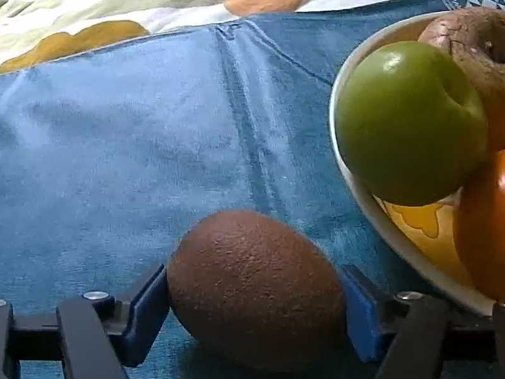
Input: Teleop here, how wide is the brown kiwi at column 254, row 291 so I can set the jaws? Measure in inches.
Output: around 2.1 inches
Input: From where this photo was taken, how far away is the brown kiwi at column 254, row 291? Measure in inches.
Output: around 4.7 inches
